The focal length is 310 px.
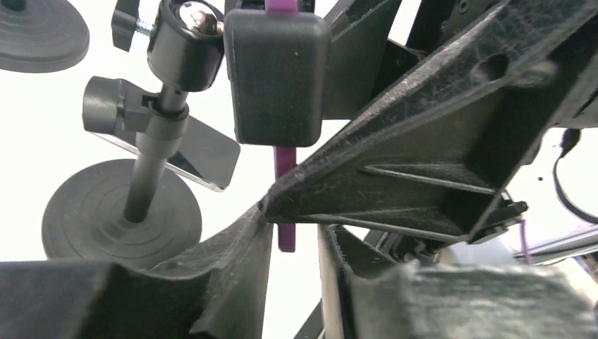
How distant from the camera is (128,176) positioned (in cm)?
25.9

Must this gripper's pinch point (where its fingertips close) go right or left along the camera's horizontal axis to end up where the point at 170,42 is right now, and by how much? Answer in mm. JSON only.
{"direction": "left", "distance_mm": 45}

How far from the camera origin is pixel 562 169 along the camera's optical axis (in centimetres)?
36.0

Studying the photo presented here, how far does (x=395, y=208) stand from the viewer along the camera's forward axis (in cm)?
11.6

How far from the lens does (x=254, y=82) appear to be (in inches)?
3.07

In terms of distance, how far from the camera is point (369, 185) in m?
0.106

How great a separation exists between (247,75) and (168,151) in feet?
0.354

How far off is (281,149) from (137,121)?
0.085m

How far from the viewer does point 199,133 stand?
0.330 metres

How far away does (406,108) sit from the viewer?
0.089 m

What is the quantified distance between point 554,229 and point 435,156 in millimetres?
767

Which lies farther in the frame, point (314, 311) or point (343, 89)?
point (314, 311)

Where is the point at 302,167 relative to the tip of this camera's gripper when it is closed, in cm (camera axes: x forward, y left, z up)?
(-4.9, -0.4, 1.8)

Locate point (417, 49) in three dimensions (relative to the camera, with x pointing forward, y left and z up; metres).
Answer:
(0.159, -0.060, 0.064)

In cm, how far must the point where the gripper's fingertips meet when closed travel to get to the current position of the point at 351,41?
9.2

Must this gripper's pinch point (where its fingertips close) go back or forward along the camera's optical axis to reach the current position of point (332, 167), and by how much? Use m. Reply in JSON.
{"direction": "back", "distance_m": 0.052}

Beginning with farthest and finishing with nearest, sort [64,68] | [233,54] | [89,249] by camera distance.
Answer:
[64,68]
[89,249]
[233,54]

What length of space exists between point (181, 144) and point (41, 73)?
131mm

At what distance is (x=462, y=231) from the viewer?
11.7 cm

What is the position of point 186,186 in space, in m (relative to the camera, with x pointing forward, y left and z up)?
(0.285, 0.109, -0.013)

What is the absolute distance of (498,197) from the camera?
0.107m

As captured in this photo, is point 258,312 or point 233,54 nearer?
point 233,54

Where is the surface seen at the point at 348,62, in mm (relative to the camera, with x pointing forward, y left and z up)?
(168, -25, 61)

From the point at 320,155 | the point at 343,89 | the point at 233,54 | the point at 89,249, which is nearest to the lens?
the point at 233,54

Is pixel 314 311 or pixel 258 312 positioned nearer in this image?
pixel 258 312

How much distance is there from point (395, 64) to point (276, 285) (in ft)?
0.750
